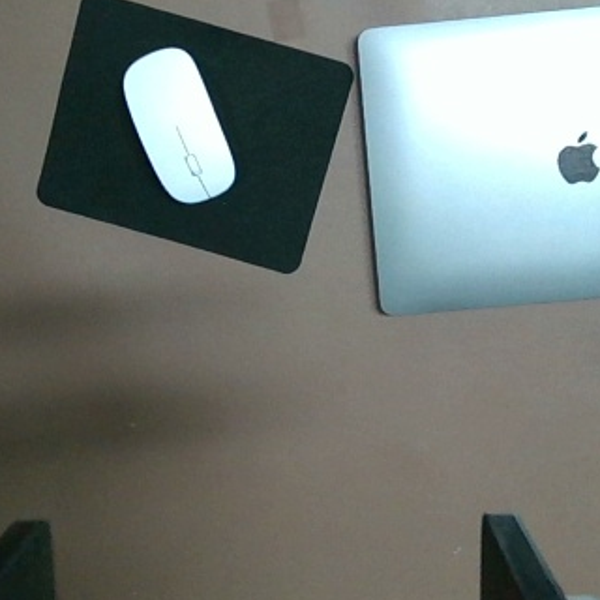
(1) Quick one: depth of the silver-grey laptop?
A. 397.7 centimeters B. 52.8 centimeters C. 202.9 centimeters D. 103.5 centimeters
Solution: B
(2) Quick one: depth of the white mouse?
A. 365.6 centimeters B. 98.9 centimeters C. 190.2 centimeters D. 51.5 centimeters
Solution: D
(3) In three-dimensional space, how far apart are the white mouse seen at (175, 120) and the silver-grey laptop seen at (563, 156)?
A. 28.1 centimeters B. 60.2 centimeters
Solution: A
